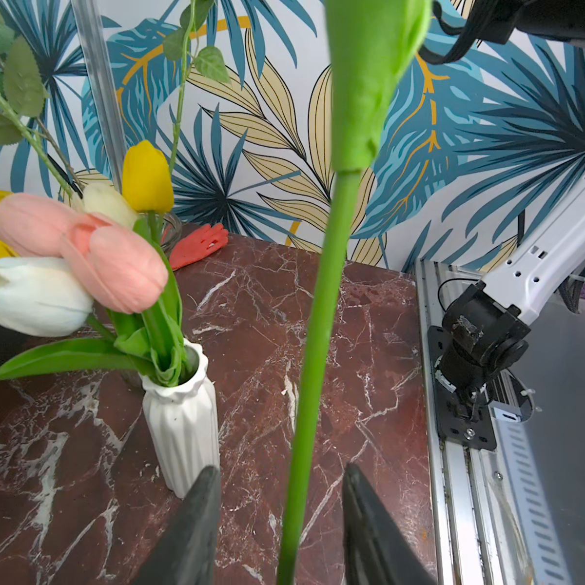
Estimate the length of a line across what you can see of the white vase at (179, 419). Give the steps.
Physical span ≈ 5.6 cm
Opposite edges: (148, 427), (216, 411)
Apparent span = √((216 - 148)² + (427 - 411)²) = 70 px
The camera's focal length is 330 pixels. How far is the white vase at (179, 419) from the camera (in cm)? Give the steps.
Distance = focal length × physical span / apparent span = 330 × 5.6 / 70 = 26.4 cm
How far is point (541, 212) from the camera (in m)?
0.631
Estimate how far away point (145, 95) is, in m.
0.711
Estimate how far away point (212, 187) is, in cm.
79.1
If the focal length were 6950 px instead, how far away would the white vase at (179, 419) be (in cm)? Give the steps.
Distance = focal length × physical span / apparent span = 6950 × 5.6 / 70 = 556.0 cm
